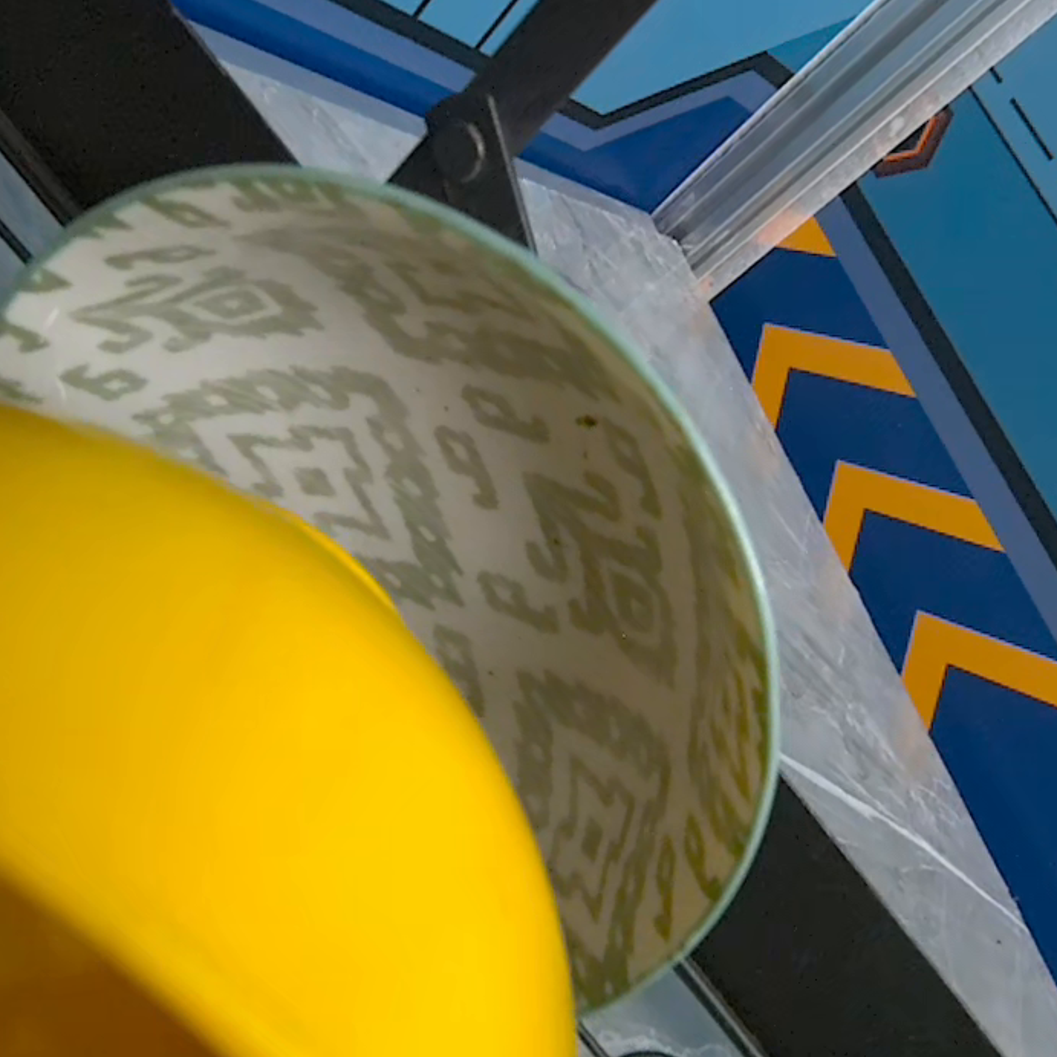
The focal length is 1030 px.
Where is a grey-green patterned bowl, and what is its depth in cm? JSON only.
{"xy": [288, 323], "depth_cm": 14.4}
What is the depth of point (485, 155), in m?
0.16
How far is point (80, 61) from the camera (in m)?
0.19
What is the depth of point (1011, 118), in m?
0.49
